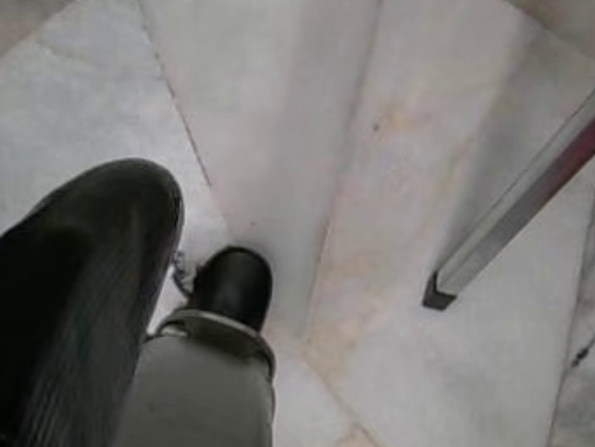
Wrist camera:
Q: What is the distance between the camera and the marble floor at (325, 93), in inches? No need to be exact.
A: 25 inches, roughly.
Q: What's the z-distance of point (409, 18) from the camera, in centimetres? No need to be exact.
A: I'd say 64 centimetres.
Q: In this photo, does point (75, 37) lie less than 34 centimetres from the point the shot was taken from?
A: No.
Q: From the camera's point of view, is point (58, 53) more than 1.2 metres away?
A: No.
